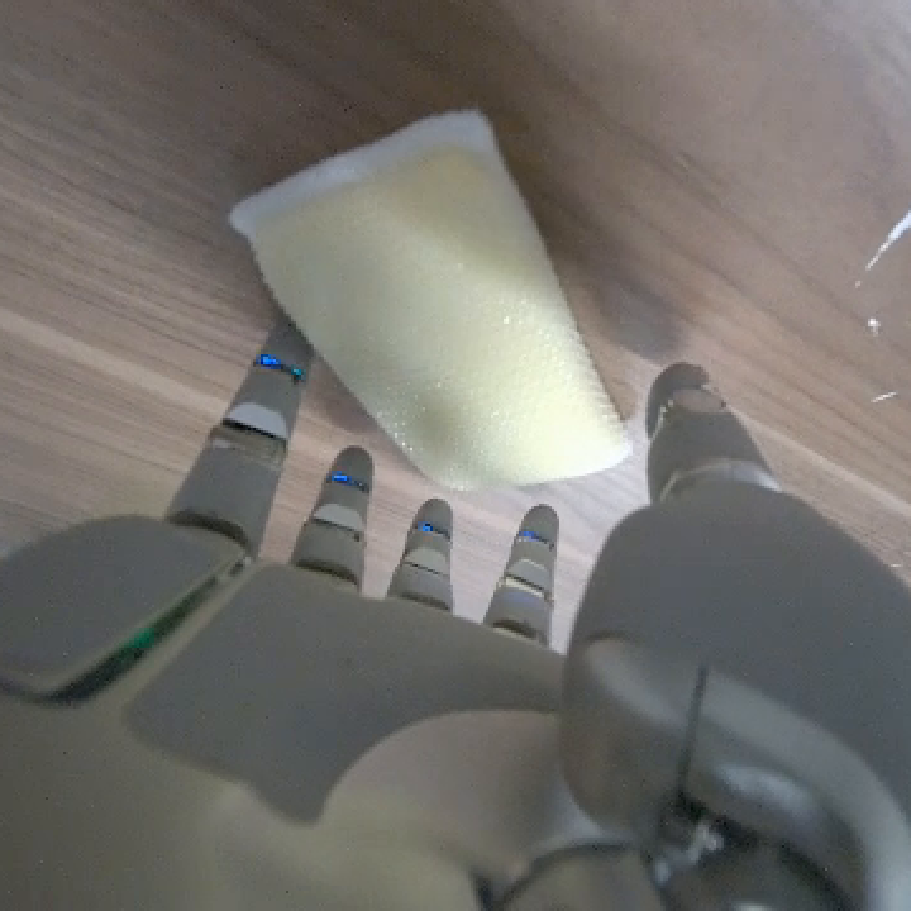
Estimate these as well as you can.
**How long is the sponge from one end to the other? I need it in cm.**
Roughly 10.1 cm

